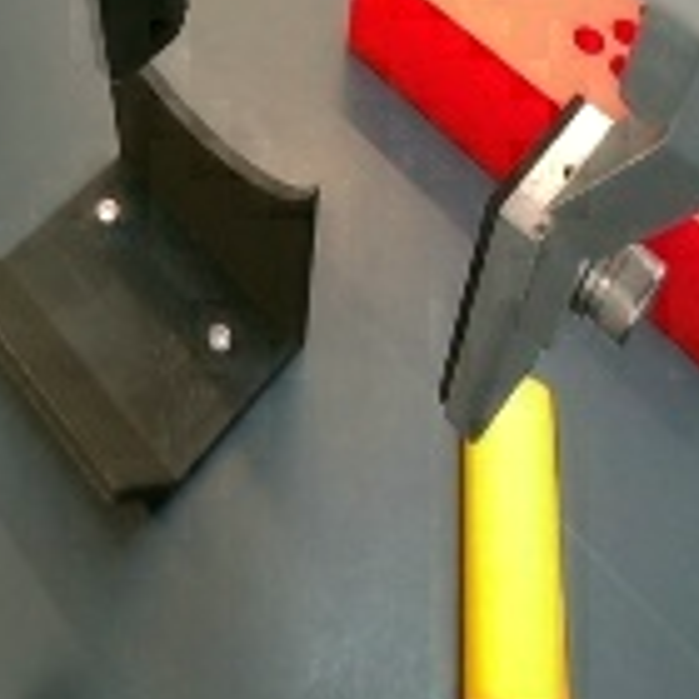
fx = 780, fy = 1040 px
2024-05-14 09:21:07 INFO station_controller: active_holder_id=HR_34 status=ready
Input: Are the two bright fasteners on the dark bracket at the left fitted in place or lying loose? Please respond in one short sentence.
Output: The two fasteners are fitted in place on the bracket.
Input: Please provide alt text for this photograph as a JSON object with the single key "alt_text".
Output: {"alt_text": "A dark bracket and a grey metal piece with a screw above a grey surface, with a yellow bar and a red object nearby."}
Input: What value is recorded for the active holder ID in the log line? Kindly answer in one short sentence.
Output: The recorded active holder ID is HR_34.
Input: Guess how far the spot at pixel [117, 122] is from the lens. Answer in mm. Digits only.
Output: 355
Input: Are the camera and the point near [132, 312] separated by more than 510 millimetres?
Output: no
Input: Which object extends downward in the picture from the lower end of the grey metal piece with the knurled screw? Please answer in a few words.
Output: A yellow bar-shaped object.
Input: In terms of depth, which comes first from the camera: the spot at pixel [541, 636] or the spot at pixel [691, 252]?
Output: spot at pixel [541, 636]
